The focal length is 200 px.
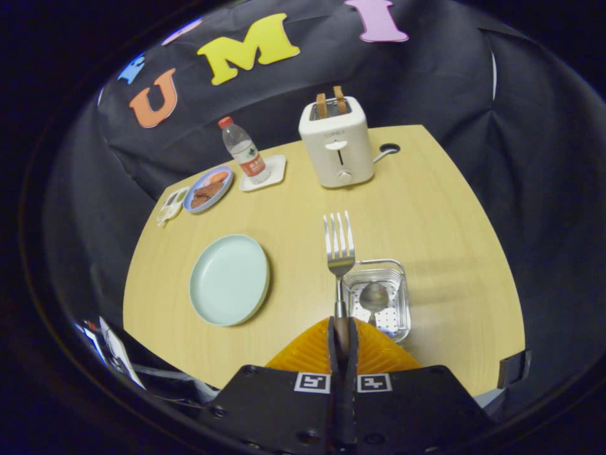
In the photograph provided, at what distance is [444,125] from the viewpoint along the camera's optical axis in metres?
0.575

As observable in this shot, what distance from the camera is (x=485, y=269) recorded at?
22.4 cm

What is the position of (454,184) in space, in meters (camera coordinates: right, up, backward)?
(0.326, 0.115, -0.346)

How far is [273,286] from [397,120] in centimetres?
78.2

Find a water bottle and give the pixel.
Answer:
(243,150)

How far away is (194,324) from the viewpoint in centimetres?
34.9

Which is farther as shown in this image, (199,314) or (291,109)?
(291,109)

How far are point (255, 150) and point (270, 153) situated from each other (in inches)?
7.20

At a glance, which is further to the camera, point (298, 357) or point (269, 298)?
point (269, 298)

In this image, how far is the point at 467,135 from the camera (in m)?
0.555

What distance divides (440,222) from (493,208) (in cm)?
67.5

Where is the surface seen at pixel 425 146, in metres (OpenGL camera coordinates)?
(0.330, 0.270, -0.453)

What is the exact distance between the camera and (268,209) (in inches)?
19.13

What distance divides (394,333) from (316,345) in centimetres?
19.5

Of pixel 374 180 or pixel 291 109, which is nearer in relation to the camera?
pixel 374 180

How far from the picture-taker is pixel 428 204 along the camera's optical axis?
342 mm

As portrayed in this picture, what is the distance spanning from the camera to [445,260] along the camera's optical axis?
0.873 ft

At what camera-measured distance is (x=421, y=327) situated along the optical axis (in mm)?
216
